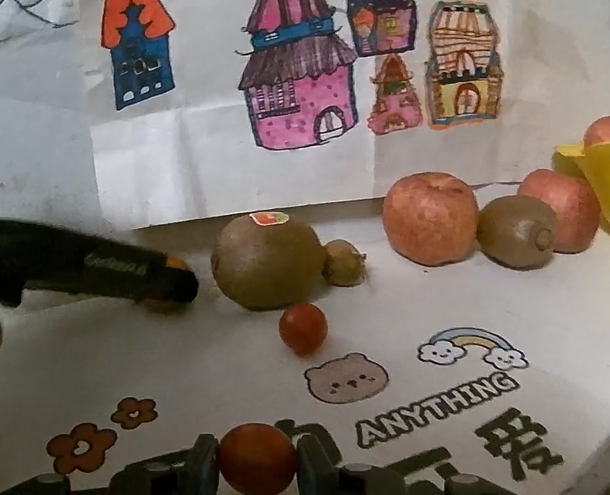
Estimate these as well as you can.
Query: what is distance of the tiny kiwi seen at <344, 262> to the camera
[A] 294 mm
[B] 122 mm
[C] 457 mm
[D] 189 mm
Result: A
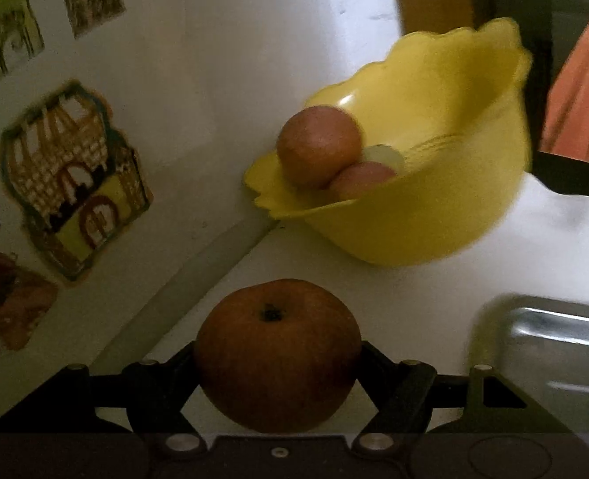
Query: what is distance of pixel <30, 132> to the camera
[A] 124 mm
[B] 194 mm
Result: A
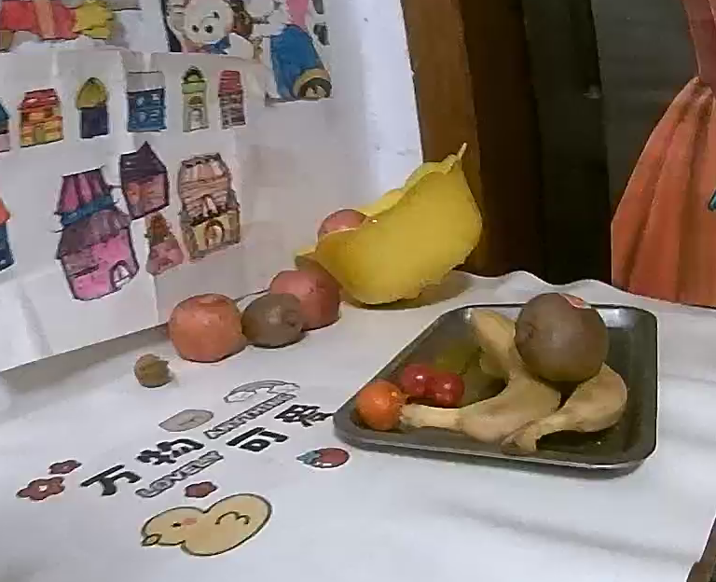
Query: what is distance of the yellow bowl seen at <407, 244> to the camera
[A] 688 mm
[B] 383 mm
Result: A
